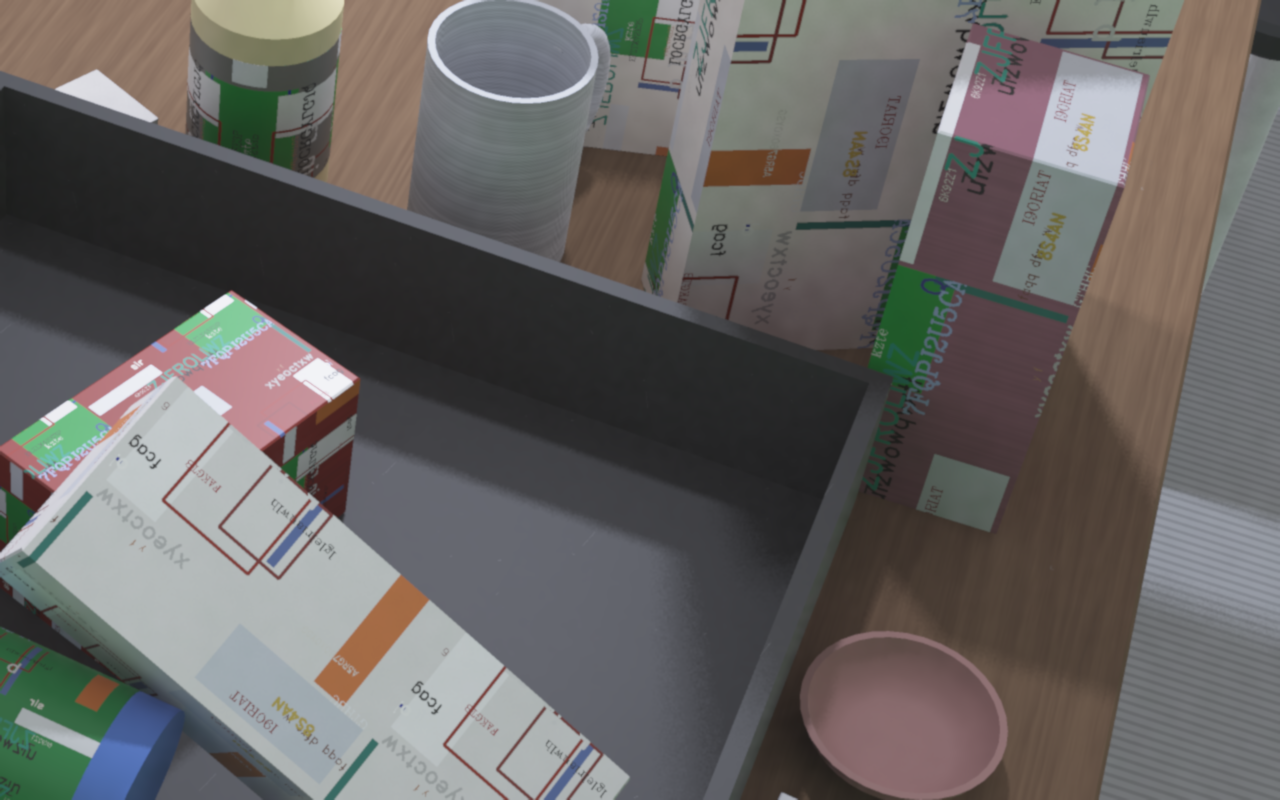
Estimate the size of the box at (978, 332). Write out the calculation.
Physical size ≈ 20.8 cm
Edges: (925, 511), (1064, 50)
Apparent size = sqrt((1064 - 925)^2 + (511 - 50)^2) = 481 px
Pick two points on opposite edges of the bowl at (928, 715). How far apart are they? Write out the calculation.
Physical size ≈ 8.0 cm
Edges: (802, 715), (1005, 715)
Apparent size = 1005 - 802 = 203 px
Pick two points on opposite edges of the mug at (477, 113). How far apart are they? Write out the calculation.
Physical size ≈ 7.2 cm
Edges: (420, 99), (583, 140)
Apparent size = sqrt((583 - 420)^2 + (140 - 99)^2) = 168 px
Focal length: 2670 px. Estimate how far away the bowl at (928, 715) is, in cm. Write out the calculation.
Distance = focal length * physical size / apparent size = 2670 * 8.0 / 203 = 105.2 cm
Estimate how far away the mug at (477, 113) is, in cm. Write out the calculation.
Distance = focal length * physical size / apparent size = 2670 * 7.2 / 168 = 114.4 cm
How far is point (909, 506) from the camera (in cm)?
113.4
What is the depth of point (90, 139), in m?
1.127
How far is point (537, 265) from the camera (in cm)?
109.5
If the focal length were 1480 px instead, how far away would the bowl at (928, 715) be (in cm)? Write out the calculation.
Distance = focal length * physical size / apparent size = 1480 * 8.0 / 203 = 58.3 cm
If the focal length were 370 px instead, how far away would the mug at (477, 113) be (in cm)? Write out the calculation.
Distance = focal length * physical size / apparent size = 370 * 7.2 / 168 = 15.9 cm
